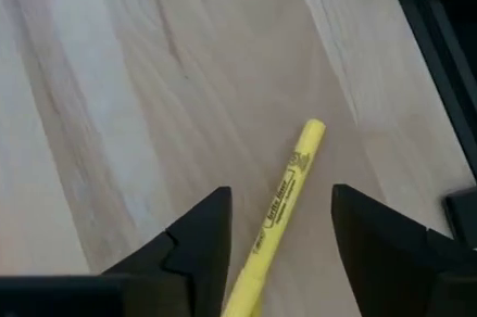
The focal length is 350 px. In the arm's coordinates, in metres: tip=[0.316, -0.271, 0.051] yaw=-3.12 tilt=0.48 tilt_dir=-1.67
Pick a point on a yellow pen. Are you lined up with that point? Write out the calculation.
Yellow pen: pixel (284, 197)
Where the gripper would land: (263, 191)
Error right in the image ≈ 0.007 m
Error up in the image ≈ -0.002 m
Image right, in the arm's axes = (cos(yaw), sin(yaw)) = (cos(-3.12), sin(-3.12)) = (-1.000, -0.022)
Image up, in the arm's axes = (-sin(yaw), cos(yaw)) = (0.022, -1.000)
Move = error right · image right + error up · image up = 0.007 · (-1.000, -0.022) + (-0.002) · (0.022, -1.000) = (-0.007, 0.002) m
Target = tip + move = (0.316, -0.271) + (-0.007, 0.002) = (0.309, -0.269) m
Distance to move = √((-0.007)² + 0.002²) = 0.007 m
Lined up (within 0.02 m)? 0.007 < 0.02, so yes
